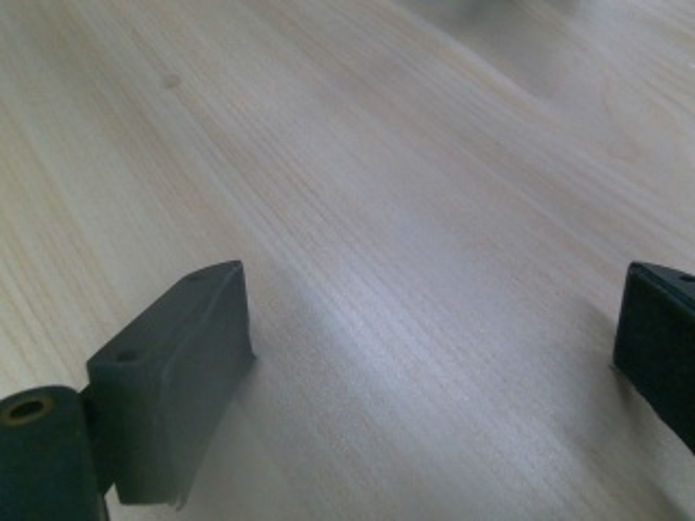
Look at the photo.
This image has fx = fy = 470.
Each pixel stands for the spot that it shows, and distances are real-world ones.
Going straight from pixel (352, 357) to pixel (187, 124) covers 9 cm.
Between pixel (352, 357) and pixel (622, 72), the lens is nearest to pixel (352, 357).
From the lens, pixel (107, 272) is about 12 cm away.
Relative to the camera, pixel (187, 124) is deeper than pixel (411, 296) by 3 cm.
Going straight from pixel (554, 383) to pixel (411, 296) covers 4 cm.
The scene depth at pixel (16, 359) is 11 cm.
